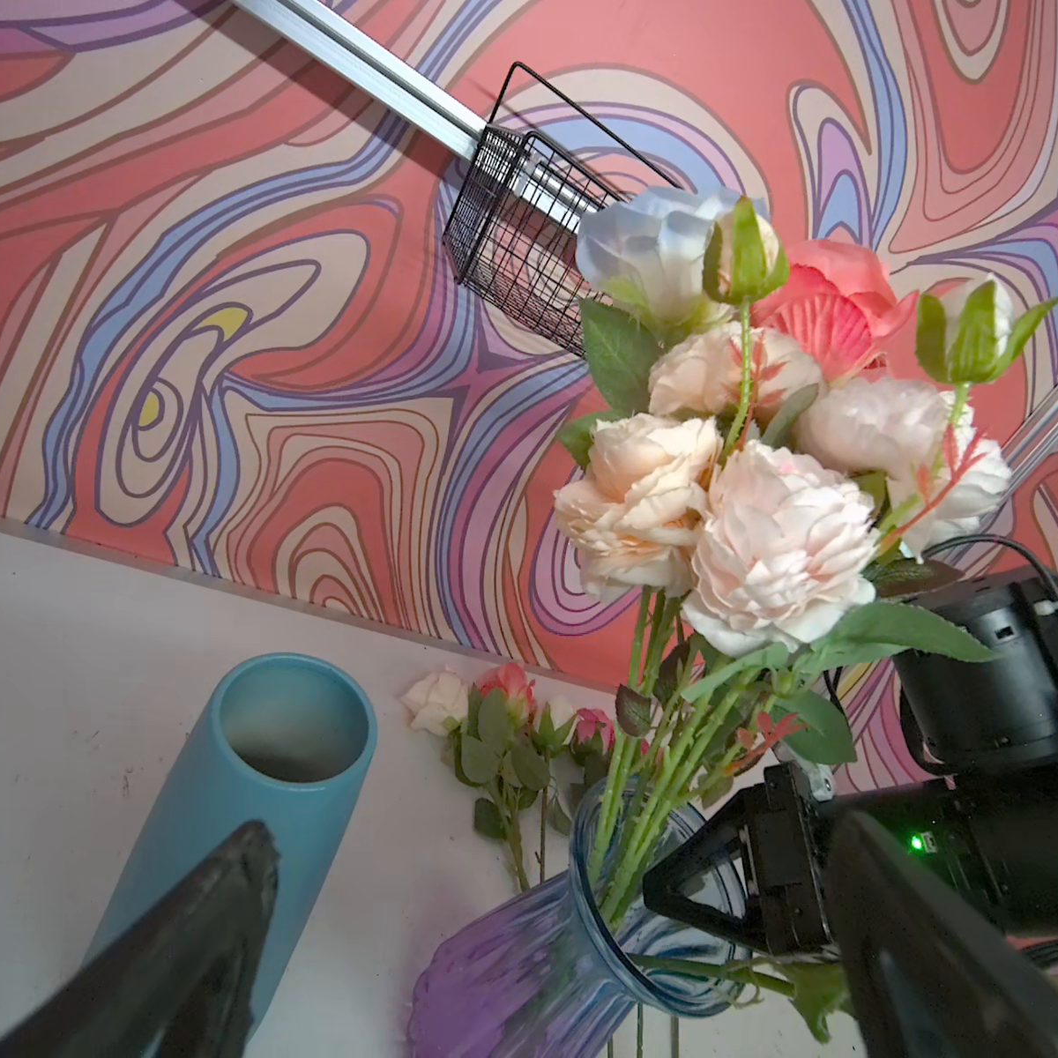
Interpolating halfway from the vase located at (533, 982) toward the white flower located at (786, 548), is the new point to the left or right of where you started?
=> right
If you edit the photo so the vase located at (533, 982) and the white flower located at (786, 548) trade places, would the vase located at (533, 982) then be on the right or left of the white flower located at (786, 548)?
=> right
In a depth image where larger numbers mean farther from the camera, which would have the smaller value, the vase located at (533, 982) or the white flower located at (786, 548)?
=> the white flower
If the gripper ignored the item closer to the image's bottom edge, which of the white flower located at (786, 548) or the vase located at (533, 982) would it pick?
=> the white flower
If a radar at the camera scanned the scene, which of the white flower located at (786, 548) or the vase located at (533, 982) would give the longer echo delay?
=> the vase
